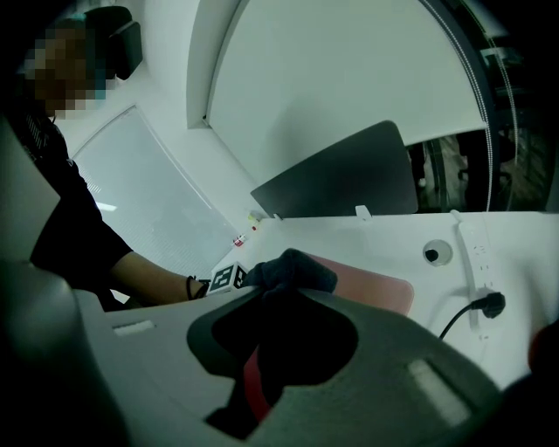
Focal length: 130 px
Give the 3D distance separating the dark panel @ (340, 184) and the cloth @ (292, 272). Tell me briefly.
Estimated: 33.3 centimeters.

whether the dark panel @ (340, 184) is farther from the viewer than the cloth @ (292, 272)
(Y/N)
Y

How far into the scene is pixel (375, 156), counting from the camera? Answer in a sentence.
Its depth is about 23.1 centimeters.

